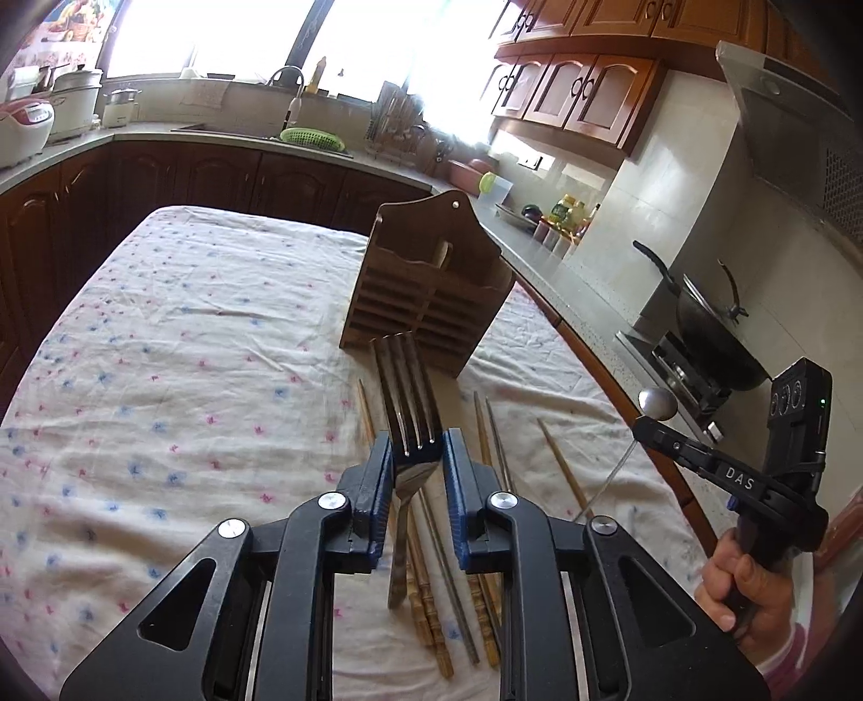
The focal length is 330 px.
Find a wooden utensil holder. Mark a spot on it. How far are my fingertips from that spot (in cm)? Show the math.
Where the fingertips would meet: pixel (414, 441), depth ≈ 13.1 cm
Wooden utensil holder: pixel (436, 278), depth ≈ 30.3 cm
Ahead = object depth − fingertip depth = 30.3 − 13.1 = 17.2 cm
Right of the fingertips ≈ 1.9 cm
Down from the fingertips ≈ -10.5 cm
Total distance = √(ahead² + right² + down²) = √(17.2² + 1.9² + (-10.5)²) = 20.2 cm
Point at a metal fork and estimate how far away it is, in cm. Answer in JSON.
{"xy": [409, 463], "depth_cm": 11.3}
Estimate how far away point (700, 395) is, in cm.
53.0
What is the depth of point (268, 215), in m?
1.16
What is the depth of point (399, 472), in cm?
11.3
